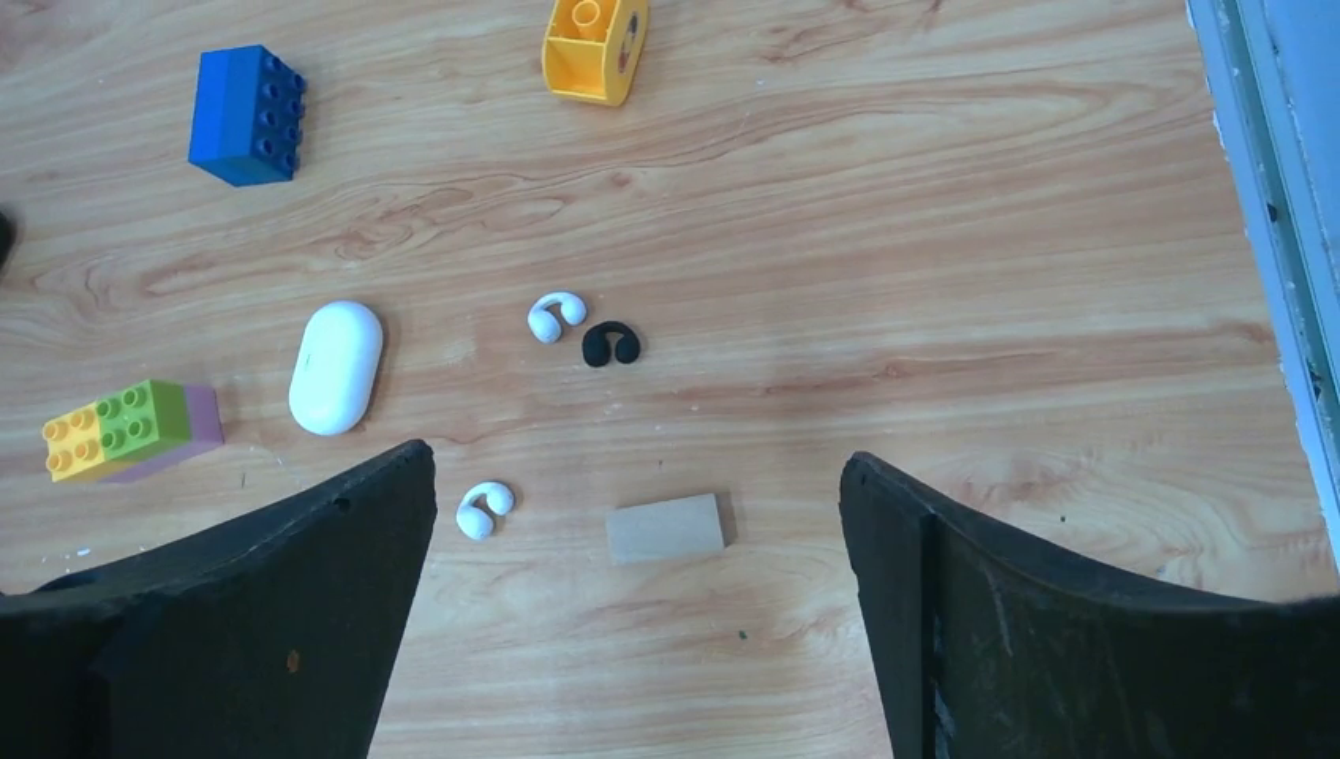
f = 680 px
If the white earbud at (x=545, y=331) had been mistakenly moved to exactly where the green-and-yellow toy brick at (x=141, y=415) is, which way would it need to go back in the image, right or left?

right

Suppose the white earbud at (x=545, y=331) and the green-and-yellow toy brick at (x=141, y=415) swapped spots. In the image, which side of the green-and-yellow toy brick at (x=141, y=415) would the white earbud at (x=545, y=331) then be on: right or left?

left

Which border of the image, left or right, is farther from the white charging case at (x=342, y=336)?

right

